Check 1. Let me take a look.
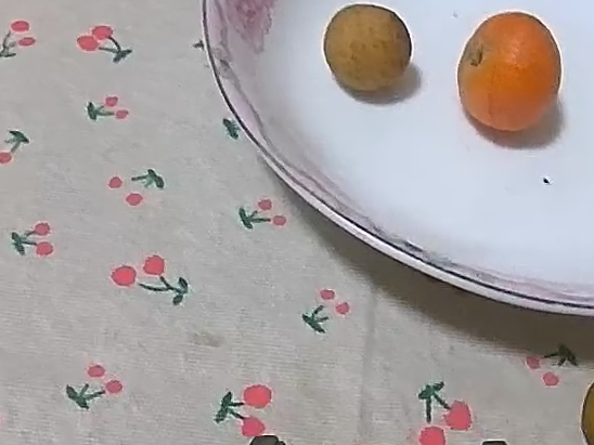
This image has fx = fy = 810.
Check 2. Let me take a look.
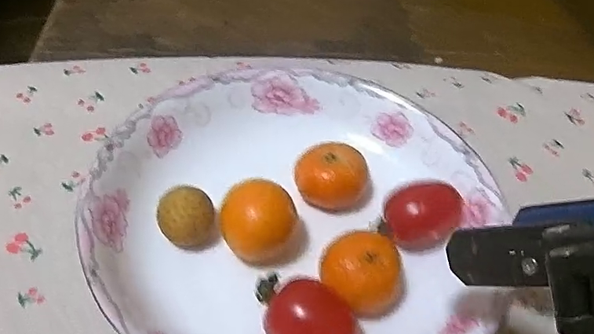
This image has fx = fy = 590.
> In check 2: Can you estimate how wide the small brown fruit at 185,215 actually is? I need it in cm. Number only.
2.6
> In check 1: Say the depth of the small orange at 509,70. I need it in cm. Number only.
21.9
